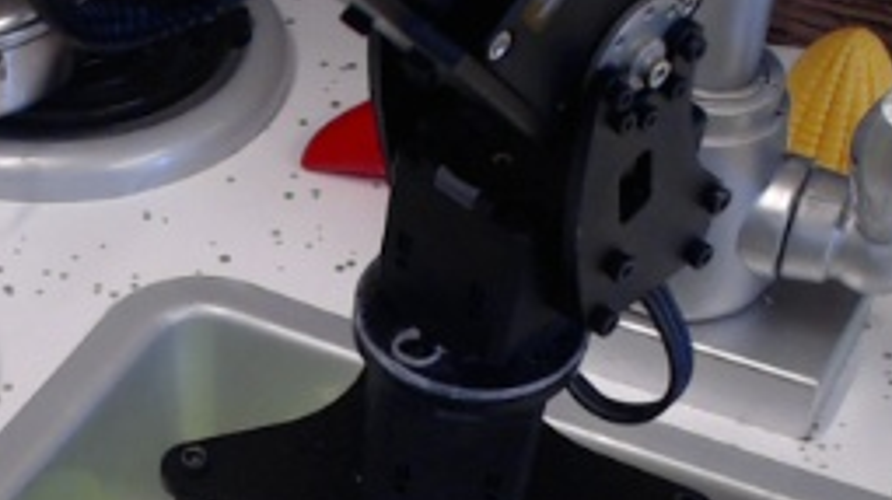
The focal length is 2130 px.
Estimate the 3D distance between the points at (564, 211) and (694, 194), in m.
0.032
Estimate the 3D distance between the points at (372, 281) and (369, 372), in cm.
3.5
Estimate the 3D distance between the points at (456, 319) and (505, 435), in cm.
2.9
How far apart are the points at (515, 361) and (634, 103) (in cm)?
5.8
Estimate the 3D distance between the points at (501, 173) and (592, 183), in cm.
2.3
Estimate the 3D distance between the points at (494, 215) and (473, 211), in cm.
0.5
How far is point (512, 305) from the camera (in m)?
0.341
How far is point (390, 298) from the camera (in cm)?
36.3
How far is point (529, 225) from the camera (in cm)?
32.9
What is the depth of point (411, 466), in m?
0.378
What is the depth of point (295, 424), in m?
0.406
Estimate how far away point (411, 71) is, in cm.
34.1
